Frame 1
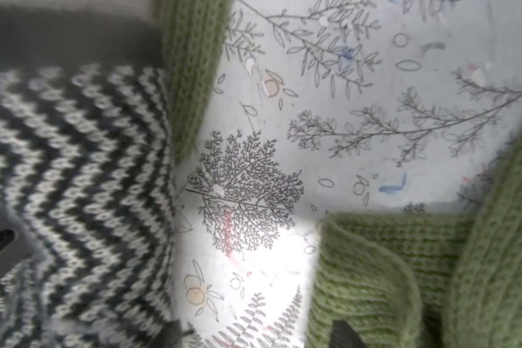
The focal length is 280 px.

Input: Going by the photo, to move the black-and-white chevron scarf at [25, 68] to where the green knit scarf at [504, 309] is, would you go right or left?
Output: Right.
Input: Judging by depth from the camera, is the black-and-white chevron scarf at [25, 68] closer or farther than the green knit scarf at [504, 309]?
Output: Closer.
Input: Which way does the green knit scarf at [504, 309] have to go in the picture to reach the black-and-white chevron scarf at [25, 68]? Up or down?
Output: Up.
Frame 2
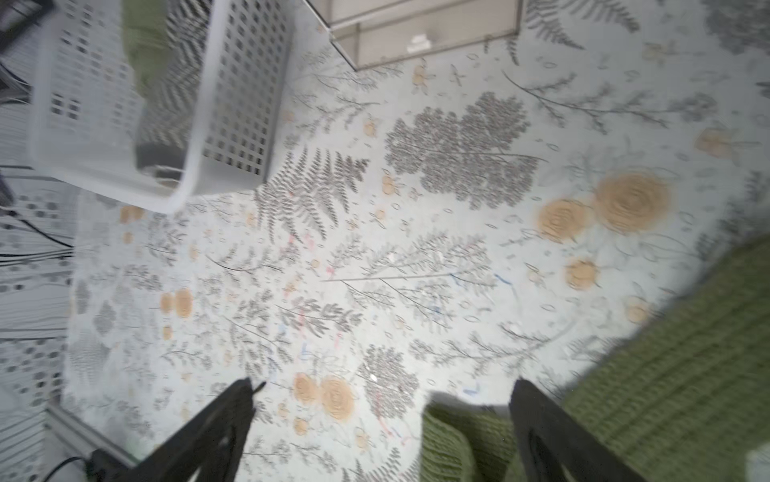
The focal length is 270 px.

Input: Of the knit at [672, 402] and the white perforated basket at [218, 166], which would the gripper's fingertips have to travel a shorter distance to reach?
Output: The knit.
